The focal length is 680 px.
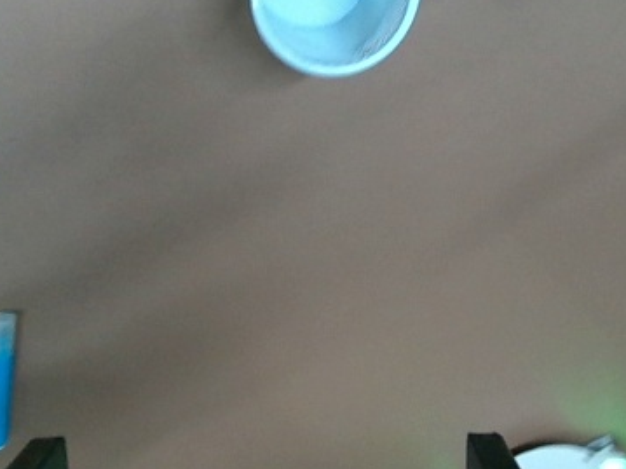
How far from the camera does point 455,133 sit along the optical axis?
495 millimetres

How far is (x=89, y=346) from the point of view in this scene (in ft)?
1.783

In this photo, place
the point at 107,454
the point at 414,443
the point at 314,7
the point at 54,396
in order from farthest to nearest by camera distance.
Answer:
the point at 414,443 → the point at 107,454 → the point at 54,396 → the point at 314,7

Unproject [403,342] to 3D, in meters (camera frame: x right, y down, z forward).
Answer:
(0.077, 0.092, 0.582)

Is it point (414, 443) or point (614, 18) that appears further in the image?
point (414, 443)

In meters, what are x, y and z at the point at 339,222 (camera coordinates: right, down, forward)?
(0.020, -0.010, 0.518)

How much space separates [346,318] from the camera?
1.844 ft

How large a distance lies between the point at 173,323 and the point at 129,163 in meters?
0.141

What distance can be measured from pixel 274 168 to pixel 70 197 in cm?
14.8

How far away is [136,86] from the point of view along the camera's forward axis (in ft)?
1.475

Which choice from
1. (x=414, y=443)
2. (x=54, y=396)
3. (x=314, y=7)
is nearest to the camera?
(x=314, y=7)

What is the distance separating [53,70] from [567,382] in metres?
0.511

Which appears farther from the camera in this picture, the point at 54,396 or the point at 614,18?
the point at 54,396

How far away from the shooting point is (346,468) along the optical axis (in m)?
0.646

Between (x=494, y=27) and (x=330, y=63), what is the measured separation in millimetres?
154

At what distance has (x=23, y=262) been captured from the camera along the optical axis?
19.73 inches

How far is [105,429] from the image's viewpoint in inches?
23.11

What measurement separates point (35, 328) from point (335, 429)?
10.78 inches

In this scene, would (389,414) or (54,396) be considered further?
(389,414)

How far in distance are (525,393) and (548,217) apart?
18.3 centimetres

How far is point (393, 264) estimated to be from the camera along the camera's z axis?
54.2 centimetres

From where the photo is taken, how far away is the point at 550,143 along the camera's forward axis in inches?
20.04

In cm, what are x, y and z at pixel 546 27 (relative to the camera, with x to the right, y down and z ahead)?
(16.4, -14.6, 46.5)
